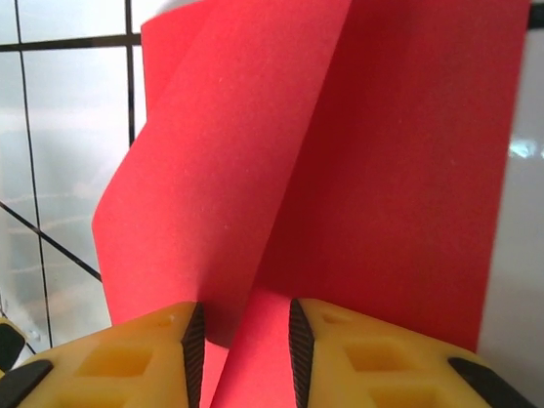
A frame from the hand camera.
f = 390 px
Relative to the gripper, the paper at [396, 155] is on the right.
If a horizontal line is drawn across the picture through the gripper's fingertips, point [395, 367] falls below it.
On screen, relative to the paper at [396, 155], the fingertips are lower.
